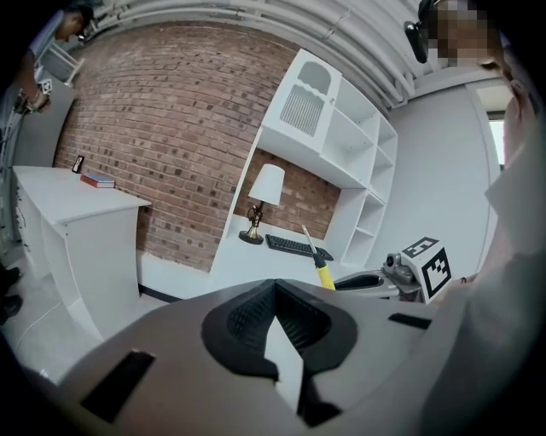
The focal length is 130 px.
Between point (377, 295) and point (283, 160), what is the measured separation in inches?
33.86

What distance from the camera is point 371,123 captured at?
2.268ft

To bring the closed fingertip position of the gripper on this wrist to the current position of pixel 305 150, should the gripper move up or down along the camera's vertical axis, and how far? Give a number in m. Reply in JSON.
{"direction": "up", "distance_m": 0.377}

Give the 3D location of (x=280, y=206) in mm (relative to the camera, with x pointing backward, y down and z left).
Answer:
(-890, -77, -49)

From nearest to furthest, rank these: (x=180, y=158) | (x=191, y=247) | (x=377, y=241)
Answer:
(x=180, y=158), (x=191, y=247), (x=377, y=241)

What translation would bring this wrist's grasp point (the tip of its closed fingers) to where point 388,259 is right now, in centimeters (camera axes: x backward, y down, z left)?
(-6.1, 1.8, -18.8)

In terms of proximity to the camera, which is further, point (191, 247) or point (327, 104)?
point (191, 247)

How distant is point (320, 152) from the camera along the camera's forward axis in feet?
1.809

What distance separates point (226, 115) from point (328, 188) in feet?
2.957

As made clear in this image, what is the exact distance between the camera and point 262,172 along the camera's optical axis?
0.583 m

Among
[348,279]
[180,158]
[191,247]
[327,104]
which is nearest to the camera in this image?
[348,279]

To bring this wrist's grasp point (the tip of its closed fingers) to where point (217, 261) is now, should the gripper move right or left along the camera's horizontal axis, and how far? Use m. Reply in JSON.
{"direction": "left", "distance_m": 0.173}

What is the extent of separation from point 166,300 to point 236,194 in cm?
103.9

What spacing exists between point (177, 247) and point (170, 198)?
1.084ft

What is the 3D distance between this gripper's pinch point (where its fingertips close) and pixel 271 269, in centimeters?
34.2

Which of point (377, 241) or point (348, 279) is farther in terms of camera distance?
point (377, 241)

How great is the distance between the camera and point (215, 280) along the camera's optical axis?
27.3 centimetres

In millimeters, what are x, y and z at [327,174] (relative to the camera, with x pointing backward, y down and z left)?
(-760, -276, -342)

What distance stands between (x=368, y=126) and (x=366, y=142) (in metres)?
0.195

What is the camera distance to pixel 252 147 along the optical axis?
48.8 cm

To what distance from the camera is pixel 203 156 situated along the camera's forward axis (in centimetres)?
69.9

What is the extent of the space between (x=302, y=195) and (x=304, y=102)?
58.5 centimetres

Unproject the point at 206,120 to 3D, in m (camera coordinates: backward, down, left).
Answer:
(-0.654, -0.621, 0.422)

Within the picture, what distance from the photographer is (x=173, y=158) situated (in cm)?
64.9

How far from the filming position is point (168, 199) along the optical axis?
0.686m

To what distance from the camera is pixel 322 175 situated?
823 mm

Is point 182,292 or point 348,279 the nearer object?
point 348,279
